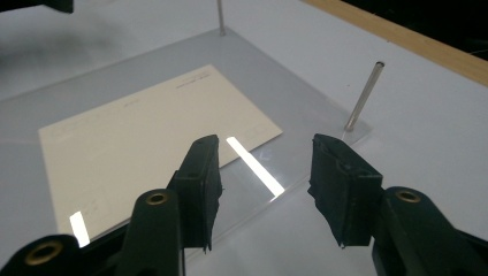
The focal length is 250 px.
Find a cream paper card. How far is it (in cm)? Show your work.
Location: (115, 148)
Edge pixels: (50, 189), (259, 110)
Size in the image = sqrt((259 - 50)^2 + (189 - 110)^2) = 223 px
Actual size ≈ 18.9 cm
Depth = focal length * actual size / size in the image = 250 * 18.9 / 223 = 21.2 cm
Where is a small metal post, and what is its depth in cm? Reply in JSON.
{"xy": [222, 32], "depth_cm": 34.6}
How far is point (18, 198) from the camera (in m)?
0.191
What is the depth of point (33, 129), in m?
0.237
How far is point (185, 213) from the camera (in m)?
0.073
